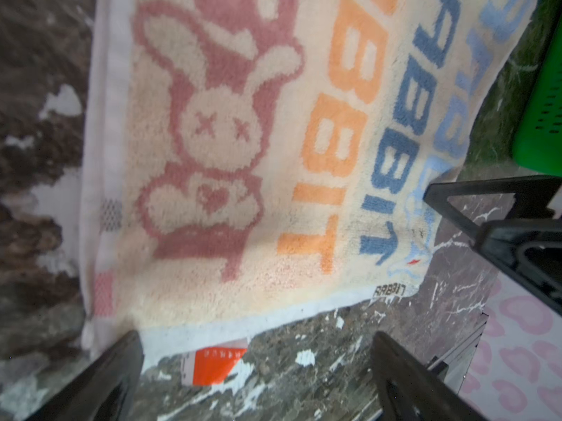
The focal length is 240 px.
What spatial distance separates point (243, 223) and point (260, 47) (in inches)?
2.65

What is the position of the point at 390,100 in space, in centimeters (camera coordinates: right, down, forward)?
(6.2, -5.9, 14.4)

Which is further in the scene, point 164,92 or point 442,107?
point 442,107

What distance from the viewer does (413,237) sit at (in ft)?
0.681

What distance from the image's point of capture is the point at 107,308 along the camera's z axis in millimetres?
83

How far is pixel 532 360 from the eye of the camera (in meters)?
0.543

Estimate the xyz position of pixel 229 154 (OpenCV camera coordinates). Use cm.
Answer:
(-2.1, -2.1, 9.5)

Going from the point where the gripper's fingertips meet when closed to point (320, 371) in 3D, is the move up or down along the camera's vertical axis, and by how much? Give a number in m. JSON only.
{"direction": "down", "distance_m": 0.076}

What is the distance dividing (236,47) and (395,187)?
136 millimetres

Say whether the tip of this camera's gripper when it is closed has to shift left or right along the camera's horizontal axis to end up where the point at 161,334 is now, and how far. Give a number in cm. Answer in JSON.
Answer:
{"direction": "left", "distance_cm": 4.1}

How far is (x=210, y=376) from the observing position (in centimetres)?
11.8

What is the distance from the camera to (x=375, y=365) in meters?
0.096

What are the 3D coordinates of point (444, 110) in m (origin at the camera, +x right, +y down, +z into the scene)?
(0.114, -0.066, 0.182)

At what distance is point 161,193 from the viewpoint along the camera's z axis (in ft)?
0.273

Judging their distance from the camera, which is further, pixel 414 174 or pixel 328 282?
pixel 414 174

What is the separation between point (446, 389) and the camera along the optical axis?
0.070m

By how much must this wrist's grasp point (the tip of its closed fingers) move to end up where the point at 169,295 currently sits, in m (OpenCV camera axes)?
(-0.035, -0.017, 0.001)

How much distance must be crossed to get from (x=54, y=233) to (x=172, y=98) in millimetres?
58

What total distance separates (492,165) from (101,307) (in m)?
0.389

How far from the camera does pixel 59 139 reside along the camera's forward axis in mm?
66

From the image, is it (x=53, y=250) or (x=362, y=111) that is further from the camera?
(x=362, y=111)

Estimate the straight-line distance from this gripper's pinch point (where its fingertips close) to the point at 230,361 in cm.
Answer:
3.9

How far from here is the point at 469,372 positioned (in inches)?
24.39

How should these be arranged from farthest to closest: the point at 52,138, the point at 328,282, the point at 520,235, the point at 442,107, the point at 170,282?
the point at 442,107 > the point at 328,282 > the point at 520,235 > the point at 170,282 > the point at 52,138

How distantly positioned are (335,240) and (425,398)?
86 millimetres

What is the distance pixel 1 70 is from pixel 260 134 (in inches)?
3.16

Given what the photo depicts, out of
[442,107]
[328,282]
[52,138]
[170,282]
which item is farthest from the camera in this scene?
[442,107]
